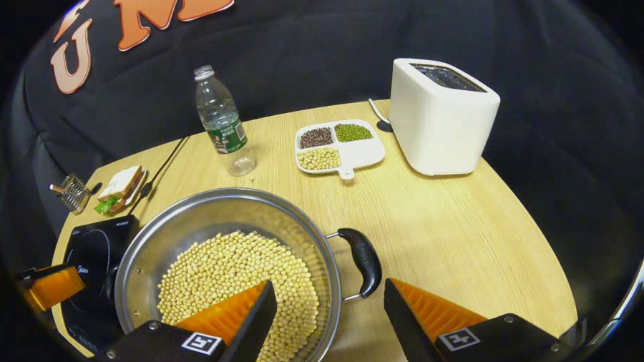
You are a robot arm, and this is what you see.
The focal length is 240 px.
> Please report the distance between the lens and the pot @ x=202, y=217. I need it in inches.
Roughly 11 inches from the viewpoint.
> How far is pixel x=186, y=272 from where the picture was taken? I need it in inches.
It's about 9 inches away.
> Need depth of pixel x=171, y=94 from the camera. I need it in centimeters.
About 50 centimeters.
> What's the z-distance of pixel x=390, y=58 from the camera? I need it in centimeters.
Depth: 52 centimeters.
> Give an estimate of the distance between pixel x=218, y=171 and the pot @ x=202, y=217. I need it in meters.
roughly 0.17 meters
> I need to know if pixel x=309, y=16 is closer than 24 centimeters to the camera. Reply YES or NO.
NO
